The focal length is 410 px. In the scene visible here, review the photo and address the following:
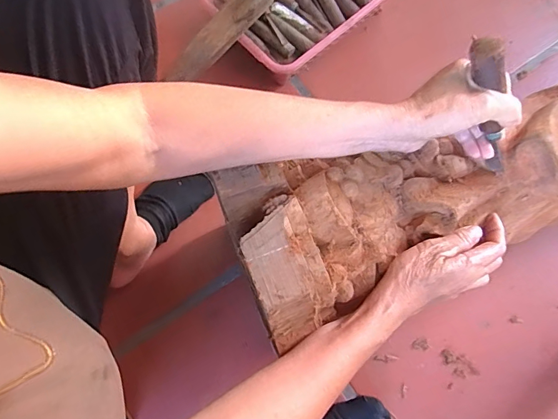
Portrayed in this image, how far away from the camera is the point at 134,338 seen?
2.061ft

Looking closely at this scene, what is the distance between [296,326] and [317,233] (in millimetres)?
88

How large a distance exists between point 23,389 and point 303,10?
0.695m

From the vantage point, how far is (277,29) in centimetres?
71.4

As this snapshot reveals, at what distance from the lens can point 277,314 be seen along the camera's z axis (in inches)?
14.22

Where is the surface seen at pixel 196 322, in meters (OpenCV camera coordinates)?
(-0.130, 0.177, 0.644)

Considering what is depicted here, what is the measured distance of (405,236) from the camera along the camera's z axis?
423 mm

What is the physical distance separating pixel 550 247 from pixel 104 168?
2.271ft

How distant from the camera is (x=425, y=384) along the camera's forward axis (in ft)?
2.010

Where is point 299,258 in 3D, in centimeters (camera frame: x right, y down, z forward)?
(1.8, 4.4, 36.6)

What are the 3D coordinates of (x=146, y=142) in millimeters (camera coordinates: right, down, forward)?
(-96, -49, 295)

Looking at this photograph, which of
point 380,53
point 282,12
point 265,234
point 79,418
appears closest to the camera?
point 79,418

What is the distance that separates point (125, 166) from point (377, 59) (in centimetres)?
63.7

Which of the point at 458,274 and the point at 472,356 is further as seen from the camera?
the point at 472,356

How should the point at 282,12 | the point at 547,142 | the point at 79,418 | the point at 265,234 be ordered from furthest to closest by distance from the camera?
the point at 282,12
the point at 547,142
the point at 265,234
the point at 79,418

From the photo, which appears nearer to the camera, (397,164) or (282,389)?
(282,389)

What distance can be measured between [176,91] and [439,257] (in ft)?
0.898

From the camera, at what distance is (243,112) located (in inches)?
12.71

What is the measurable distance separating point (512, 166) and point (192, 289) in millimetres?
468

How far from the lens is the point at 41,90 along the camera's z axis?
23.8cm

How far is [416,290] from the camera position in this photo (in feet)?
1.240

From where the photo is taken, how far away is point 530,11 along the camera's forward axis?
83.9cm

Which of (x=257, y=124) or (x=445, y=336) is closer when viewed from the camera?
(x=257, y=124)
